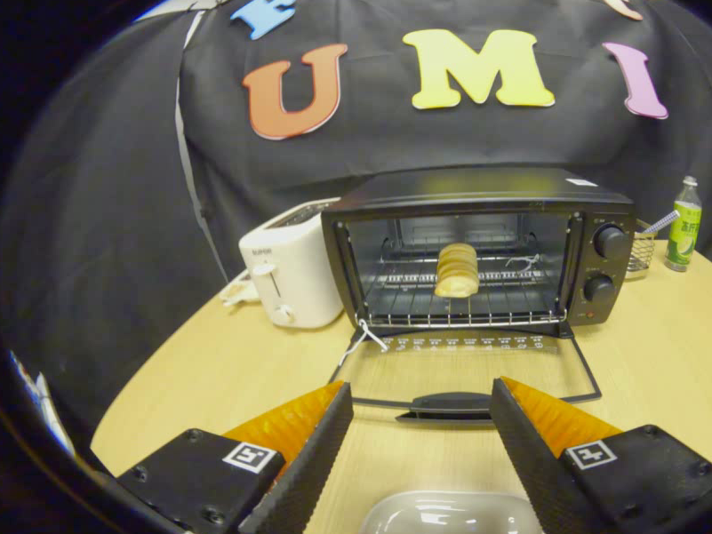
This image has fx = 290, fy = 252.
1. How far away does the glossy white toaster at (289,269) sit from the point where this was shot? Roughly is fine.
around 36 cm
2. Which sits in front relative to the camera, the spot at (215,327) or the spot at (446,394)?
the spot at (446,394)
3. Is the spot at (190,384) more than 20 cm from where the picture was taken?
yes
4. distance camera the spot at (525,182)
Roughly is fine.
around 28 cm
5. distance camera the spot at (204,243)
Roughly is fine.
around 87 cm
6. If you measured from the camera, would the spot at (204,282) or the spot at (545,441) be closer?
the spot at (545,441)
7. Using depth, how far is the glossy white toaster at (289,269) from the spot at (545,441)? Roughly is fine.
around 34 cm
